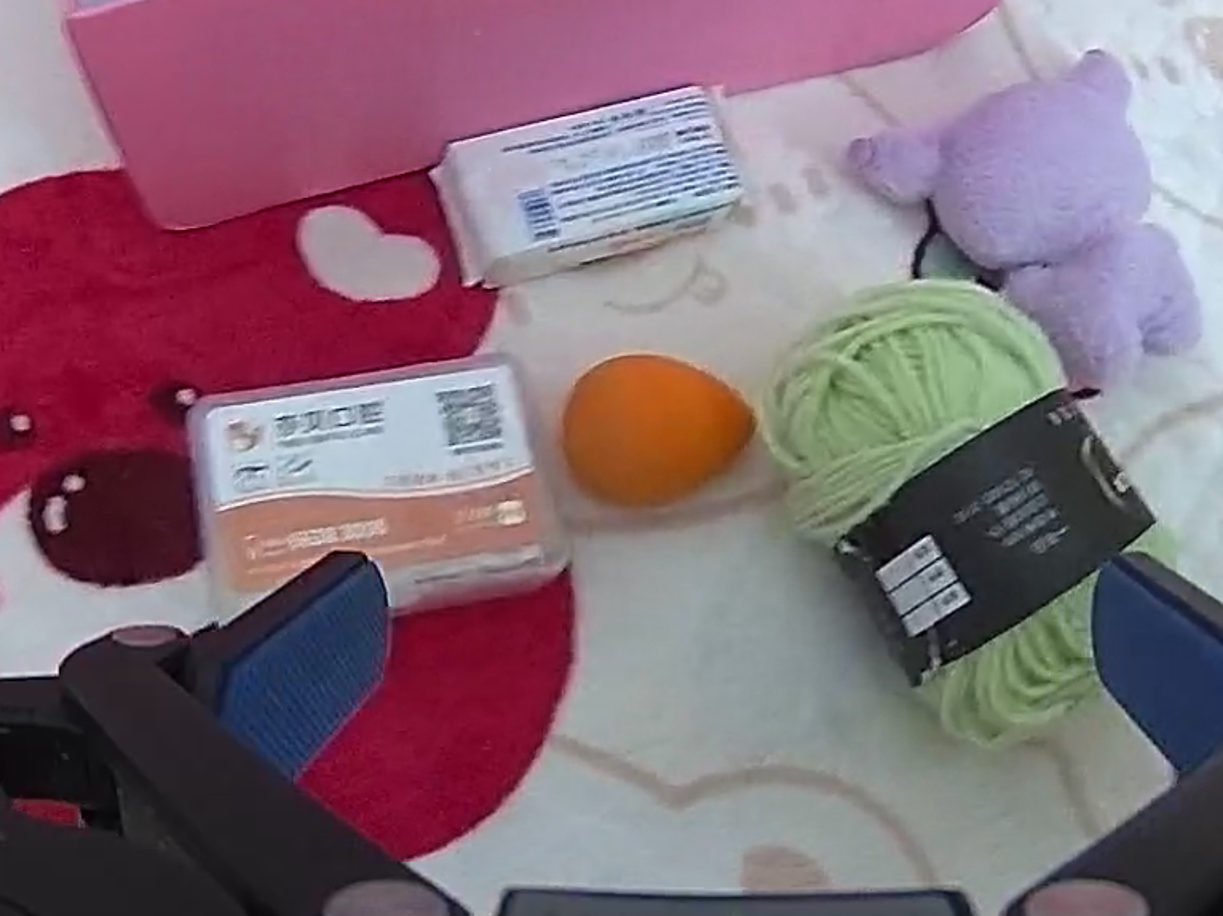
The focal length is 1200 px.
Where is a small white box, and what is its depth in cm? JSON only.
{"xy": [591, 182], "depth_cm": 34.6}
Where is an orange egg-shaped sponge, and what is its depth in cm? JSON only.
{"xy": [652, 428], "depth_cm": 30.8}
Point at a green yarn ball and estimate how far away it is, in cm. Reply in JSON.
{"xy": [939, 484], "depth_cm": 27.6}
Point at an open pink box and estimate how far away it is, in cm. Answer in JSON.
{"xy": [558, 5], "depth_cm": 30.3}
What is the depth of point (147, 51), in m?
0.252
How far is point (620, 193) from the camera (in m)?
0.346
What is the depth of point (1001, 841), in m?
0.295
